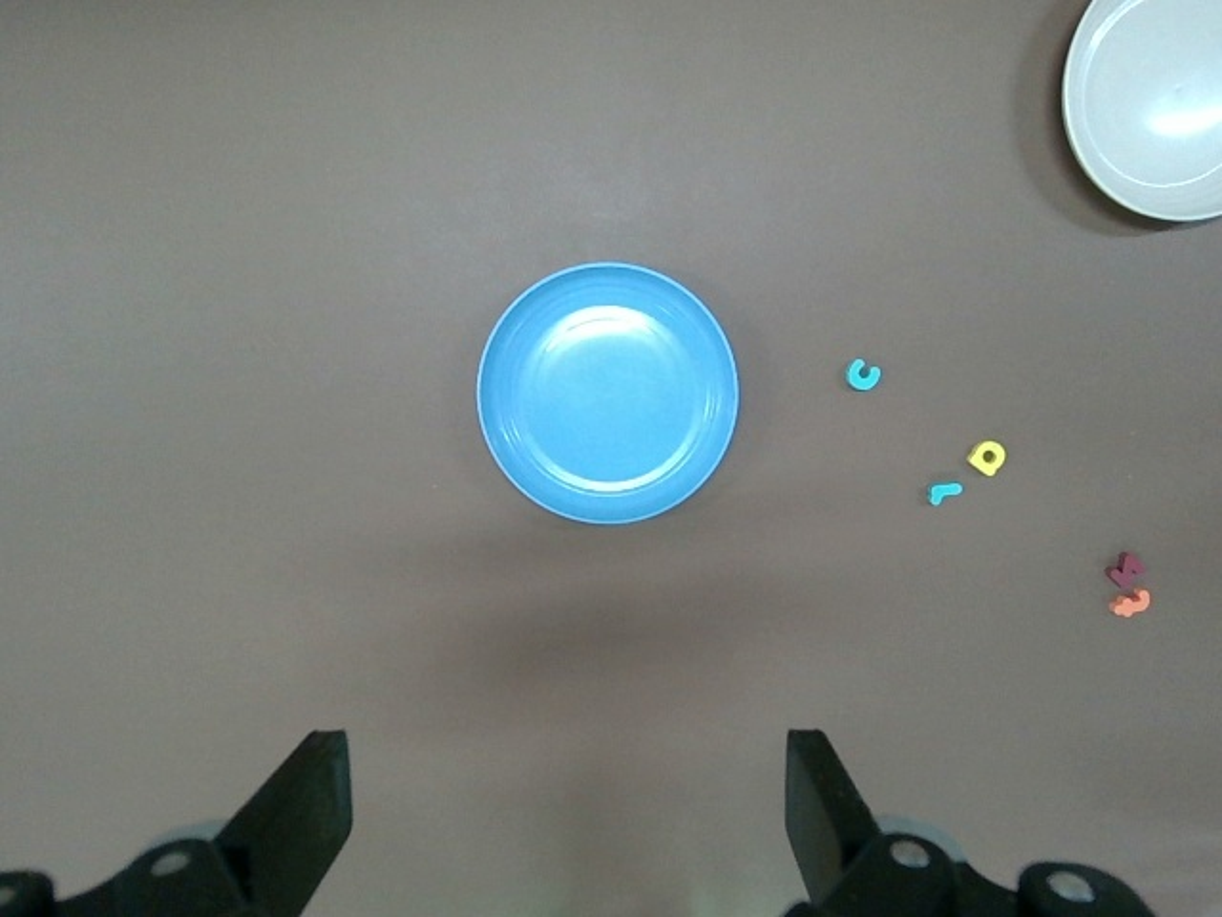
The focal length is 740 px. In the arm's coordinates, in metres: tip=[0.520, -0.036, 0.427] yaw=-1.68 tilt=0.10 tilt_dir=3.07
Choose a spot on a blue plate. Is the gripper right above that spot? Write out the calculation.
Blue plate: pixel (608, 381)
Going straight down, the gripper lands at: (602, 442)
Error right in the image ≈ 0.006 m
Error up in the image ≈ 0.048 m
Image right, in the arm's axes = (cos(yaw), sin(yaw)) = (cos(-1.68), sin(-1.68)) = (-0.109, -0.994)
Image up, in the arm's axes = (-sin(yaw), cos(yaw)) = (0.994, -0.109)
Move = error right × image right + error up × image up = 0.006 × (-0.109, -0.994) + 0.048 × (0.994, -0.109) = (0.047, -0.011) m
New position = tip + move = (0.520, -0.036) + (0.047, -0.011) = (0.567, -0.047) m
Distance to move = √(0.047² + (-0.011)²) = 0.048 m
Lined up (within 0.02 m)? 0.048 ≥ 0.02, so no
